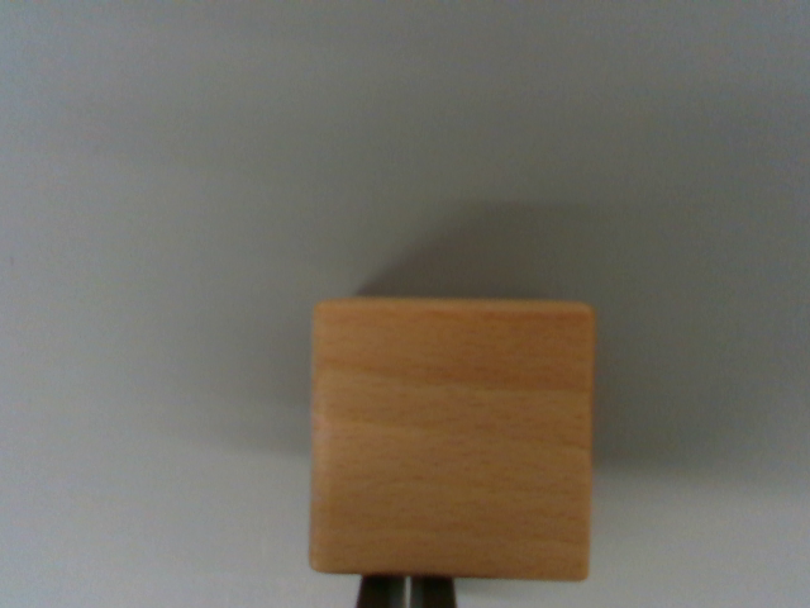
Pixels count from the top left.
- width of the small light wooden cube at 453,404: 4.3 centimeters
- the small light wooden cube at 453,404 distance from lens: 12.0 centimeters
